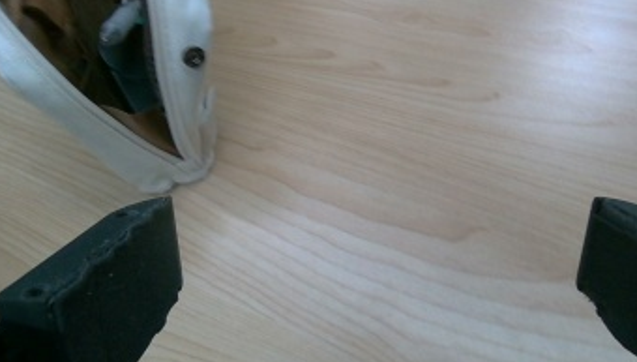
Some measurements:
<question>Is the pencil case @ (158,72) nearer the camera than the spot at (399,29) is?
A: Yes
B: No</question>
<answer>A</answer>
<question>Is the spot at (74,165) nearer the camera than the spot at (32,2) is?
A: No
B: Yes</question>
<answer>A</answer>
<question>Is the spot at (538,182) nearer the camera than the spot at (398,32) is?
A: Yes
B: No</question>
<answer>A</answer>
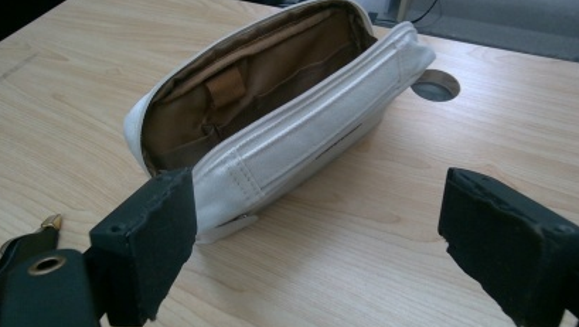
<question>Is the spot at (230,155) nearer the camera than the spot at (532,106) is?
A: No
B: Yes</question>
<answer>B</answer>
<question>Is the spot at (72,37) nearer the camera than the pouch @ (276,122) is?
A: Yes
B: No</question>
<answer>B</answer>
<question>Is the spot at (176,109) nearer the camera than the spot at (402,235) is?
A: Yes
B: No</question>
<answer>A</answer>
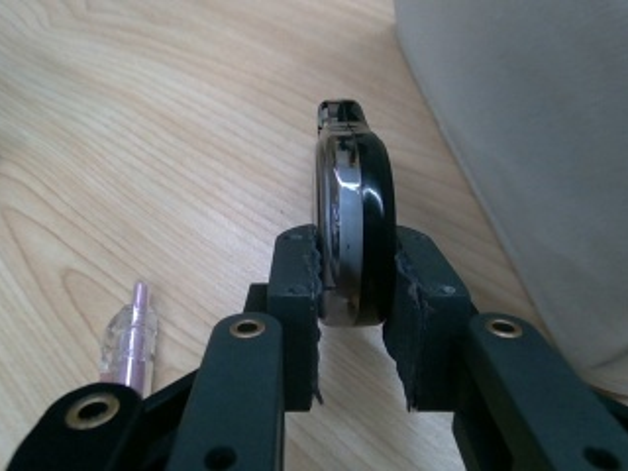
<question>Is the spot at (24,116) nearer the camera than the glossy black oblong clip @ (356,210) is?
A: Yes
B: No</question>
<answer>B</answer>
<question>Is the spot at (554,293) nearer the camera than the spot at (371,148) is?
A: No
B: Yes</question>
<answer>A</answer>
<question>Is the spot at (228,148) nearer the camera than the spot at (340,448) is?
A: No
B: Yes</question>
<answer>A</answer>
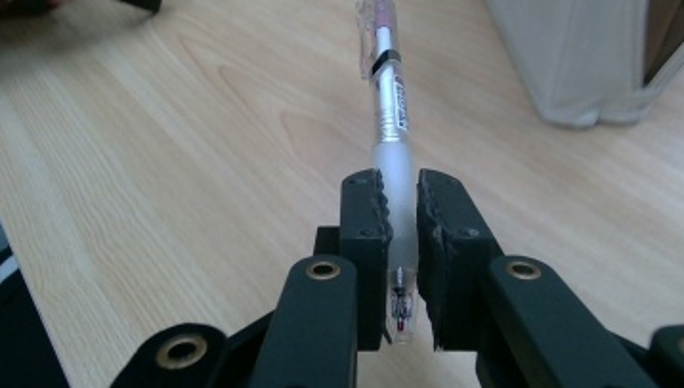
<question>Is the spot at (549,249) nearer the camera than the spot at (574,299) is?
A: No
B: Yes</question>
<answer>A</answer>
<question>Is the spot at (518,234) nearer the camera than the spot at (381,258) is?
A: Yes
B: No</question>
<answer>B</answer>
